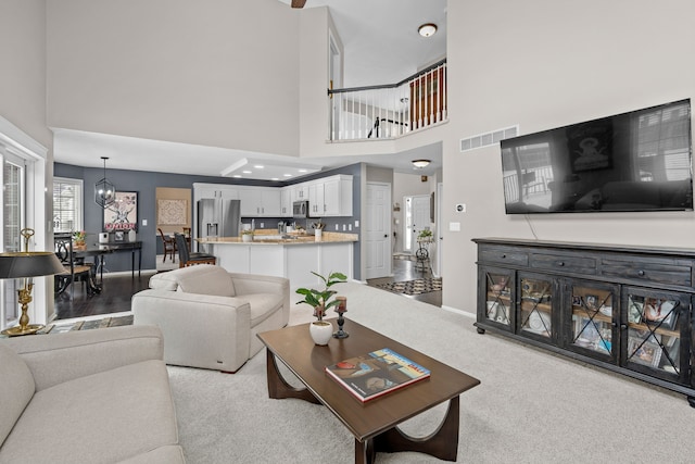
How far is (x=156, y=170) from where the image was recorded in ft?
25.2

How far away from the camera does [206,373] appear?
8.52ft

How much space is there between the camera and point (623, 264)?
98.0 inches

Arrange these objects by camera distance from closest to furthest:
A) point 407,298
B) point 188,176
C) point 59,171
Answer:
point 407,298, point 59,171, point 188,176

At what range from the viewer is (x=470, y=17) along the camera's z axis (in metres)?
4.16

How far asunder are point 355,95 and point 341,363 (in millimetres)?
8094

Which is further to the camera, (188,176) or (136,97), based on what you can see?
(188,176)

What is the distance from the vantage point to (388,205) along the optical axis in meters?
7.30

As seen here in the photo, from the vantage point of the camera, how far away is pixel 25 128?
11.0 feet

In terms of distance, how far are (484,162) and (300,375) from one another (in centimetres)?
344

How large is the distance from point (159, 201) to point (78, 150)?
5.79 meters

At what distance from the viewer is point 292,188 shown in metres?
8.73

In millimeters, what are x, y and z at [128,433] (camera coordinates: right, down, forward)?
(-797, 732, 1167)

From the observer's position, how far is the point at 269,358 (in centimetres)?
221

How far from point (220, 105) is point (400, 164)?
3.66 metres

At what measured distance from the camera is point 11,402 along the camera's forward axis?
1.24m

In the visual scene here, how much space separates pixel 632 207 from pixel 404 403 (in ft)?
8.62

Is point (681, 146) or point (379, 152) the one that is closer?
point (681, 146)

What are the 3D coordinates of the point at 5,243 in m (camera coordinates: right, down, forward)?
(-3.47, 0.12, 3.25)

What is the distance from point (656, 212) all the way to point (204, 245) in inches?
285

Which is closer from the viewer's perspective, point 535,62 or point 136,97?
point 535,62

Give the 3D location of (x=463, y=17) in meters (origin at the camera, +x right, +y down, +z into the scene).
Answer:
(1.54, -2.85, 4.26)

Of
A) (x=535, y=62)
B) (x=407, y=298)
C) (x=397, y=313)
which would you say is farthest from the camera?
(x=407, y=298)
